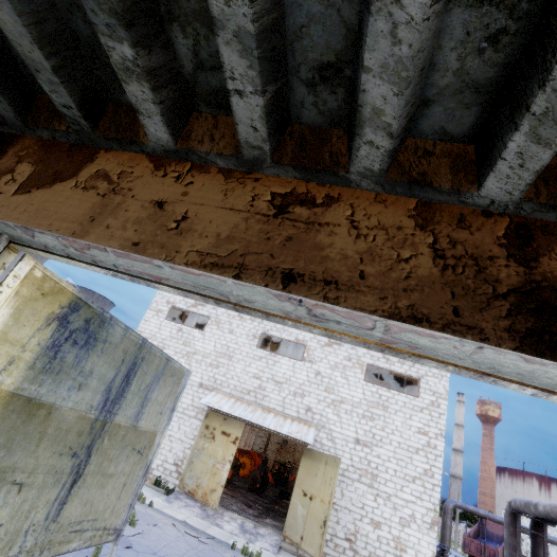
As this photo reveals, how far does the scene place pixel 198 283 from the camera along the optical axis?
5.19 feet

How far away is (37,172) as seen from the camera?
1.85 metres

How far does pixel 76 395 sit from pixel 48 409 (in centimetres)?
23

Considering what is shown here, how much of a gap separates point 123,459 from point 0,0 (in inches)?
140

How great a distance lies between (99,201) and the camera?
1694mm

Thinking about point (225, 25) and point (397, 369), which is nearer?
point (225, 25)

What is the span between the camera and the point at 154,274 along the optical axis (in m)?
1.68

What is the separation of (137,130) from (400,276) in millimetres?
1525

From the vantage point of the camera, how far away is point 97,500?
3.09 m

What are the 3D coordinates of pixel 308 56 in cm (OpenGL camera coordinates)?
(12, 86, -128)

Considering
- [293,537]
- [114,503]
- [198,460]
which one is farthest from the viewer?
[198,460]

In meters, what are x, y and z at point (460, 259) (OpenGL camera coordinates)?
(0.72, 0.08, -1.38)

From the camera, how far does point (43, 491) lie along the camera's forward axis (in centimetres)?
250

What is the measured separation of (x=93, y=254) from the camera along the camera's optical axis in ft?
5.59

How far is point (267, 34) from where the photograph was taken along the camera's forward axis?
3.79ft

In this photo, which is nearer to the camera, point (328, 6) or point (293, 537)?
point (328, 6)

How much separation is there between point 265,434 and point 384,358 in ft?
183

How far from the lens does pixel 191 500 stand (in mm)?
16710

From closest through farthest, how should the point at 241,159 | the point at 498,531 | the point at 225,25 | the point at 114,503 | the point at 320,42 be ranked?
the point at 225,25 → the point at 320,42 → the point at 241,159 → the point at 114,503 → the point at 498,531

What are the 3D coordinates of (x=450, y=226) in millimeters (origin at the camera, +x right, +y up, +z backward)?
(721, 225, -1455)

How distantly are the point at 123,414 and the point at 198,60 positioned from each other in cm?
305

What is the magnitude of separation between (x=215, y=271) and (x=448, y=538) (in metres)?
41.2

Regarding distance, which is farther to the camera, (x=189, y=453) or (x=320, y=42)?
(x=189, y=453)
